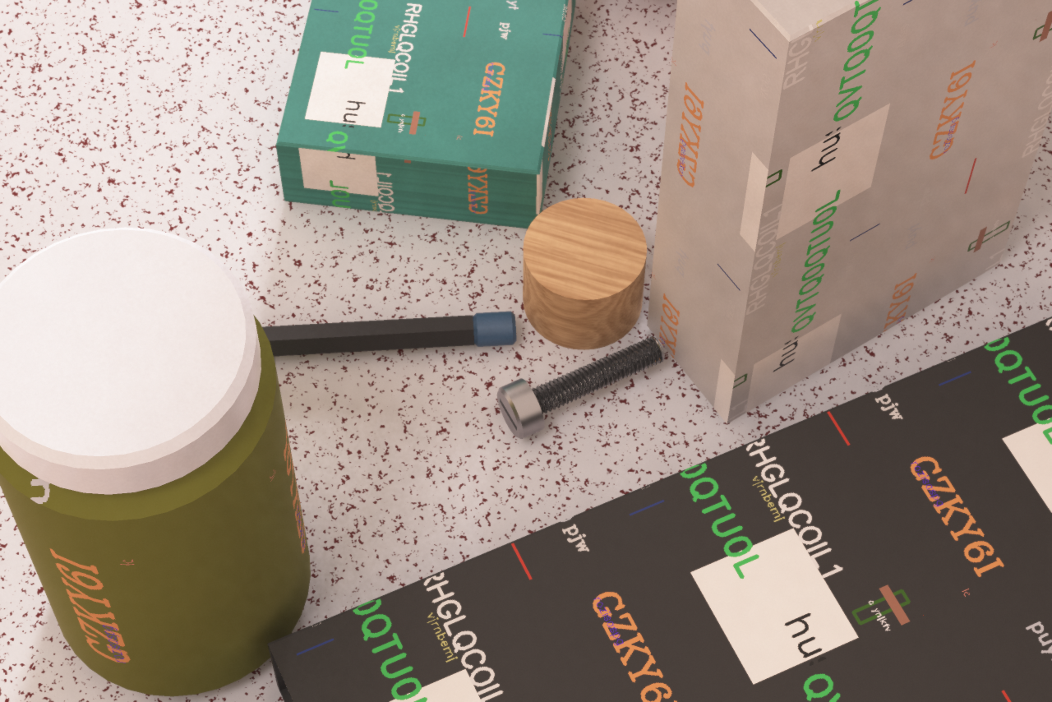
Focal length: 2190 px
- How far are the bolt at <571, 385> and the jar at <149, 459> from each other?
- I'd say 16.5 centimeters.
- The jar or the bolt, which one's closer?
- It looks like the jar is nearer.
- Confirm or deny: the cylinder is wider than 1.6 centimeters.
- Yep.
